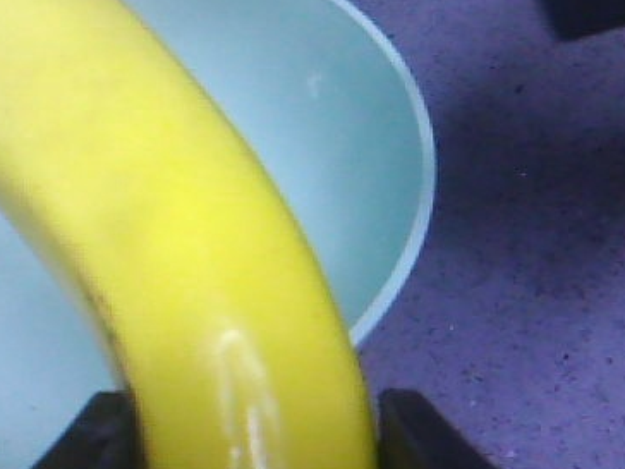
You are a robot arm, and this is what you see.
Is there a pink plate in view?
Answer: No
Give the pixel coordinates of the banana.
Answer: (134, 222)
